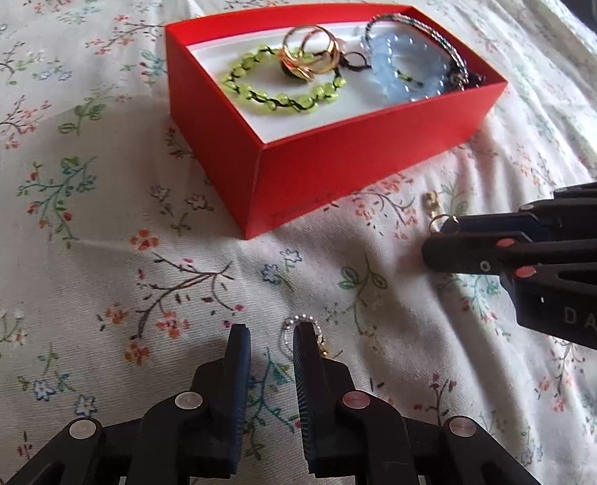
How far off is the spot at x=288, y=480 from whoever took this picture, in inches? About 4.1 in.
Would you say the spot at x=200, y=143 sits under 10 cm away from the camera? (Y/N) N.
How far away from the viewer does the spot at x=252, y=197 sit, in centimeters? About 12.3 cm.
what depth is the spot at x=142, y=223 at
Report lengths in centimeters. About 13.8 cm.
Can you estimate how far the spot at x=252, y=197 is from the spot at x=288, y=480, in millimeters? About 107 mm.
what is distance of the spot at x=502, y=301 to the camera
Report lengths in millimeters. About 165 mm.
